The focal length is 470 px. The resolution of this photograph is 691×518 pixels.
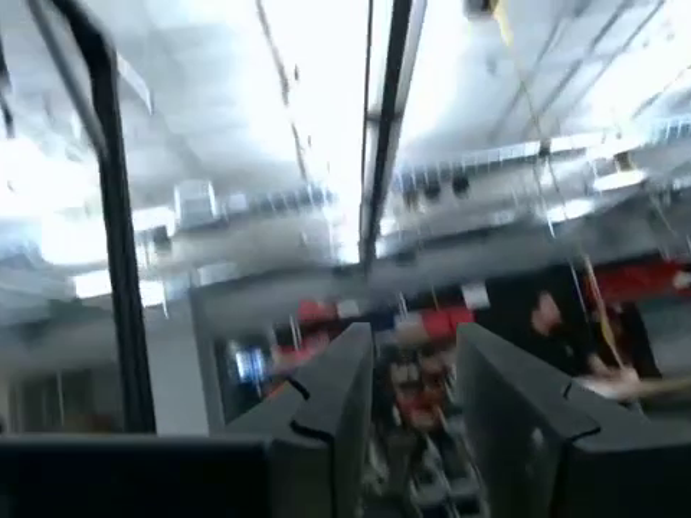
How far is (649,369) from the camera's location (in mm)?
2401

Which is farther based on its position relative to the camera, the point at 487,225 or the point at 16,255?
the point at 487,225

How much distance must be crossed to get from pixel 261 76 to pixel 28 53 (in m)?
1.00

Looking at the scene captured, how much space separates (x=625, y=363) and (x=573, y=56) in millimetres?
1848

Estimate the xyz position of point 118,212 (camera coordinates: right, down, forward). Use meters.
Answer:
(-0.376, -0.078, 0.792)

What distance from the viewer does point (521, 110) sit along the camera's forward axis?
124.25 inches

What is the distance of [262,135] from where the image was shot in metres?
2.81

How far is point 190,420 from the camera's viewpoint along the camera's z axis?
4.33m

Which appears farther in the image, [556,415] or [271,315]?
[271,315]

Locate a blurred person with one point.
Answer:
(549, 334)

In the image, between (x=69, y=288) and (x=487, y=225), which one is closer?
(x=69, y=288)

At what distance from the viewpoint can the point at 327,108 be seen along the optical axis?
2674 mm

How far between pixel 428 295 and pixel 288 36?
9.334 feet

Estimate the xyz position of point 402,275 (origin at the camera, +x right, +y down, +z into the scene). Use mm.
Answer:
(557, 160, 4512)

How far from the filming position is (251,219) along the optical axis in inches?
142.90

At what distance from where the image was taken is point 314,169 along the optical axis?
3.19 meters

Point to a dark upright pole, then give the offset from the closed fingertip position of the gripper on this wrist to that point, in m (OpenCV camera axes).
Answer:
(120,230), offset (-0.390, -0.066, 0.684)

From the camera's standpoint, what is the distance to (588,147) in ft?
12.05

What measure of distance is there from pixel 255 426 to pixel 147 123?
9.266 feet
